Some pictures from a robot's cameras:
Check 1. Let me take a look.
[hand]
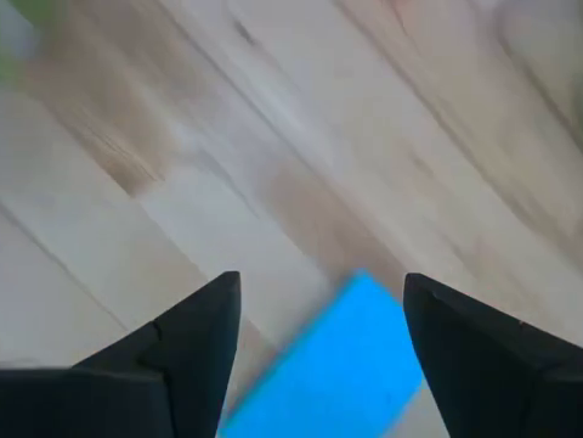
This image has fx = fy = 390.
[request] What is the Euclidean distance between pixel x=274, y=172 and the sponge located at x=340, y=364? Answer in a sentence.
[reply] Pixel x=274, y=172 and the sponge located at x=340, y=364 are 10.6 centimeters apart.
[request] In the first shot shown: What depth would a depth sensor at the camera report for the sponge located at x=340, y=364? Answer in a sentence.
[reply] Measured from the camera, the sponge located at x=340, y=364 is 20.3 centimeters away.
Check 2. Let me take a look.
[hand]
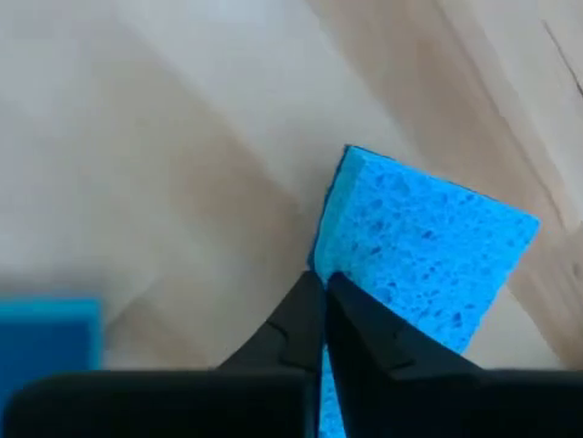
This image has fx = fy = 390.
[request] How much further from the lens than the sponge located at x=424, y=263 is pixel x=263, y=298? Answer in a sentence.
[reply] Relative to the camera, pixel x=263, y=298 is deeper than the sponge located at x=424, y=263 by 3.8 centimeters.
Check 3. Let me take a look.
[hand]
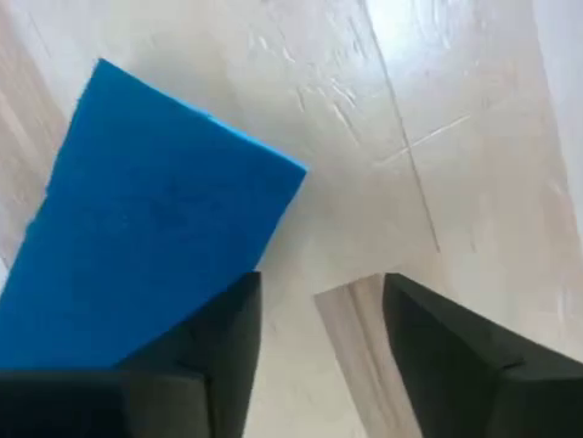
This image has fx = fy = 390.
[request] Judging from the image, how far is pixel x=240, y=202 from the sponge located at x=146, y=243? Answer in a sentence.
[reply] distance from pixel x=240, y=202 to the sponge located at x=146, y=243 is roughly 2.9 centimeters
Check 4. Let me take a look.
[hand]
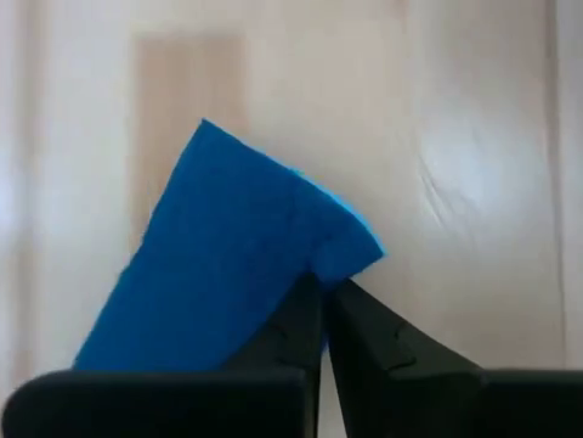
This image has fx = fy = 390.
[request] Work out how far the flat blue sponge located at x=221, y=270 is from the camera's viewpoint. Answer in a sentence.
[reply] From the lens, the flat blue sponge located at x=221, y=270 is about 11.7 centimeters away.
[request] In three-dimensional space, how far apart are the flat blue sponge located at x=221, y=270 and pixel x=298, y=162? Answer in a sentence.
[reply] A string stretched from the flat blue sponge located at x=221, y=270 to pixel x=298, y=162 would measure 4.2 centimeters.
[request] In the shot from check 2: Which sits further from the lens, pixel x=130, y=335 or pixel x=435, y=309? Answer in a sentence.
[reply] Measured from the camera, the farther of pixel x=435, y=309 and pixel x=130, y=335 is pixel x=130, y=335.
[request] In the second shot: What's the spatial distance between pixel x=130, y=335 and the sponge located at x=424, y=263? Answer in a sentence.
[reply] The Euclidean distance from pixel x=130, y=335 to the sponge located at x=424, y=263 measures 10.3 centimeters.
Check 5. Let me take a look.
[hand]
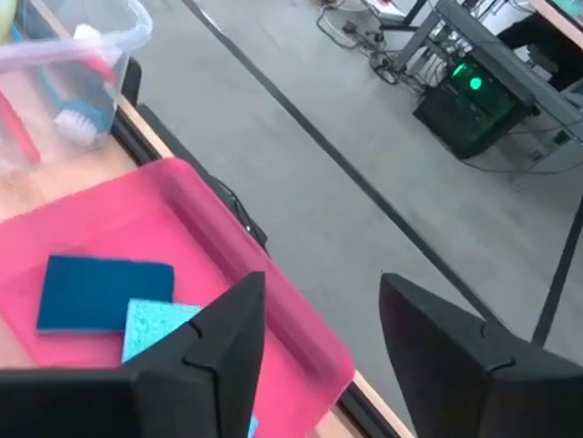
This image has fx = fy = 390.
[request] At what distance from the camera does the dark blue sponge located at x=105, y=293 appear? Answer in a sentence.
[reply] Measured from the camera, the dark blue sponge located at x=105, y=293 is 32.8 centimeters away.
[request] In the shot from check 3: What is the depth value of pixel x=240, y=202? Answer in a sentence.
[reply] The camera depth at pixel x=240, y=202 is 11.1 centimeters.
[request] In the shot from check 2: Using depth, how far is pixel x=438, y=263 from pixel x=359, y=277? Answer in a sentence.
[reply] Pixel x=438, y=263 and pixel x=359, y=277 sit about 2.2 centimeters from each other.
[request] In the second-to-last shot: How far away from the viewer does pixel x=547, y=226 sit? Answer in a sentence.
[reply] From where the picture was taken, pixel x=547, y=226 is about 11.6 centimeters away.
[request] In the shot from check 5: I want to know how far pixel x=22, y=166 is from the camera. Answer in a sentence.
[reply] The range from the camera to pixel x=22, y=166 is 36.0 centimeters.
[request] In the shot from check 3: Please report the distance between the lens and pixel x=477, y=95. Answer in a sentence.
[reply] Looking through the camera, pixel x=477, y=95 is about 11.4 centimeters away.
